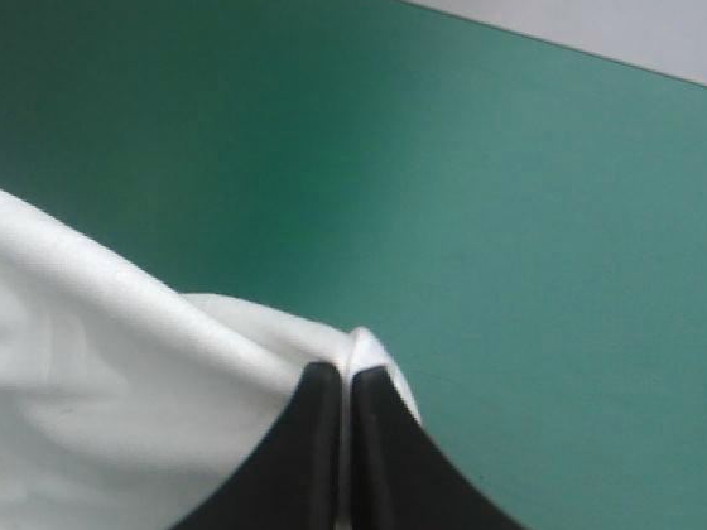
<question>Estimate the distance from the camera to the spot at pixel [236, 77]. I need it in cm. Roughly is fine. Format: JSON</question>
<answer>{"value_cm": 56}</answer>
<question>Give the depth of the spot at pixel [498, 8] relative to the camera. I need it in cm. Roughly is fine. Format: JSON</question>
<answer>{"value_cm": 59}</answer>
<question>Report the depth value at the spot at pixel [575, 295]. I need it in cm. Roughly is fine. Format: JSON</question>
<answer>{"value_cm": 46}</answer>
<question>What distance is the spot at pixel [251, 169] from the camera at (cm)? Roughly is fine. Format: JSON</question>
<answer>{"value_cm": 51}</answer>
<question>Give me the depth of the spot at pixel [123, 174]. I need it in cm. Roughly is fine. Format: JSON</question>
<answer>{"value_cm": 51}</answer>
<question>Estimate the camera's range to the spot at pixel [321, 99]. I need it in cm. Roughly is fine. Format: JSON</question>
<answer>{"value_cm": 55}</answer>
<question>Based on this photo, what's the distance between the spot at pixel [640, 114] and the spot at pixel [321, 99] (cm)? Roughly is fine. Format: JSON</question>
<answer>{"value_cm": 27}</answer>
